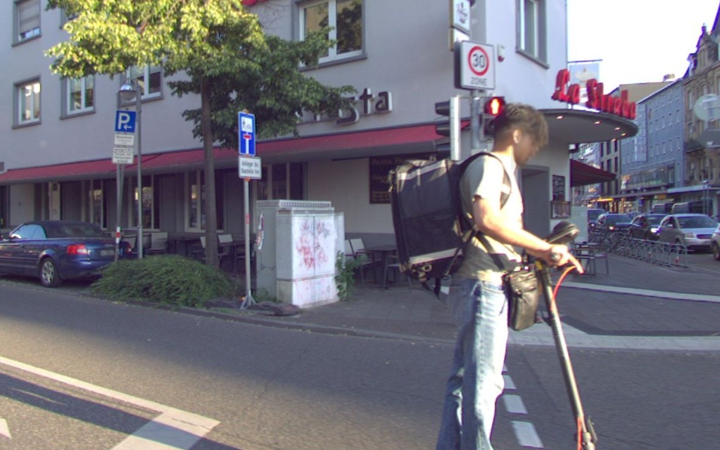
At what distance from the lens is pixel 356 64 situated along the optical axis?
13228 millimetres

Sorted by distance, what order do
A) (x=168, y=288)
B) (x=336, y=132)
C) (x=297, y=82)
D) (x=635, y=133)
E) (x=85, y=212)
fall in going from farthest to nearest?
(x=85, y=212), (x=635, y=133), (x=336, y=132), (x=297, y=82), (x=168, y=288)

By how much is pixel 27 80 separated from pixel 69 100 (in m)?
2.66

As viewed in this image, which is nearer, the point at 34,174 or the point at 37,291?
the point at 37,291

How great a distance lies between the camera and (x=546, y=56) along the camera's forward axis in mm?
14790

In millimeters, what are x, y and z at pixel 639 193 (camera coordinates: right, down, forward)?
(33511, -3874, 81296)

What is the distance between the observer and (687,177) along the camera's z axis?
75929 mm

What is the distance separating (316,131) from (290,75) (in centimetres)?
362

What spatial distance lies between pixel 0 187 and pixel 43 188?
242 cm

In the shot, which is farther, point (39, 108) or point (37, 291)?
point (39, 108)

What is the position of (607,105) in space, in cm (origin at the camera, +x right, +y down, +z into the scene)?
(492, -238, 1324)

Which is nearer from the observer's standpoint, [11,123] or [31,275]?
[31,275]

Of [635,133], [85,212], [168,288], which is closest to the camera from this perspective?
[168,288]

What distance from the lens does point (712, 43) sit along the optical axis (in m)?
69.1

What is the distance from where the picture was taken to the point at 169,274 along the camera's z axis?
9.89m

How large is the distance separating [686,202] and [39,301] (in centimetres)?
7794

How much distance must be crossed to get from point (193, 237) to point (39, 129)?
8954 mm

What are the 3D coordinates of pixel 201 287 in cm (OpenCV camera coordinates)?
(-253, 97, 955)

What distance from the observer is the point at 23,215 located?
20863 mm

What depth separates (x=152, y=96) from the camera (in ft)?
56.2

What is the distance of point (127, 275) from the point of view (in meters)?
10.5

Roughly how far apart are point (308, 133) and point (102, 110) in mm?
8219

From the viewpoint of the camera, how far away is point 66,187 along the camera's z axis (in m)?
19.3
